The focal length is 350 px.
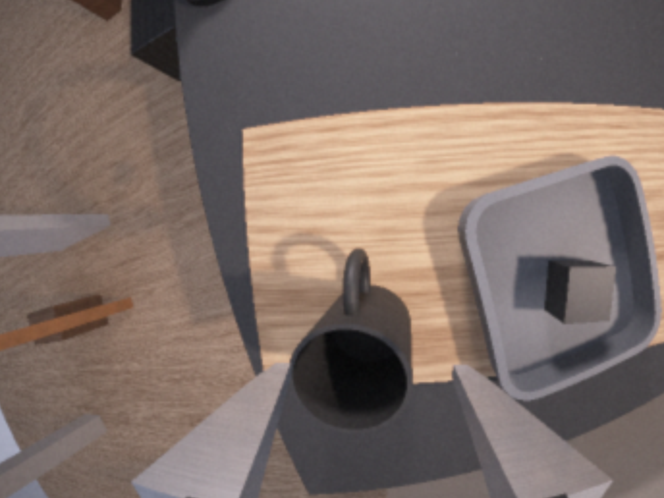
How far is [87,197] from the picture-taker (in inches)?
60.28

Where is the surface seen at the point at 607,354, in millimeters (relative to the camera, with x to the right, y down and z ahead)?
(237, 98, 224)

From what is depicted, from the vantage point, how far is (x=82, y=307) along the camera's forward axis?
141.2 cm

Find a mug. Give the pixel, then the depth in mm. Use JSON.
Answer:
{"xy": [356, 361], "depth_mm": 291}

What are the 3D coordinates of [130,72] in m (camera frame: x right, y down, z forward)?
(-1.069, -0.884, 1.414)

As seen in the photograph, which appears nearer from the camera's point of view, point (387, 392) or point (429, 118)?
point (387, 392)

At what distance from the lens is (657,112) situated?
0.214 m

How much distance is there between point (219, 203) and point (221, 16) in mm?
208

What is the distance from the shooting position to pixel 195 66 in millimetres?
312

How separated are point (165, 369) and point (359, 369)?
1573 millimetres

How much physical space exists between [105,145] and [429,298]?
1.834m

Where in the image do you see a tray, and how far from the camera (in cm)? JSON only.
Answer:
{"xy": [560, 232], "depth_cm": 25.0}

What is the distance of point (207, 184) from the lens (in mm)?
319

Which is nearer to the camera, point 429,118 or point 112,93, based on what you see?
point 429,118

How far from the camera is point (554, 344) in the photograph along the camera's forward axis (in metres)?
0.259

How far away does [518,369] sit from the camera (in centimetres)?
26.8

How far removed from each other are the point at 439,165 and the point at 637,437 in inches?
29.83

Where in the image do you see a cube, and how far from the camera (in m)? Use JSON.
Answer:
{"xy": [580, 290], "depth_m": 0.211}

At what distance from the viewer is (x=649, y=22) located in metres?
0.199
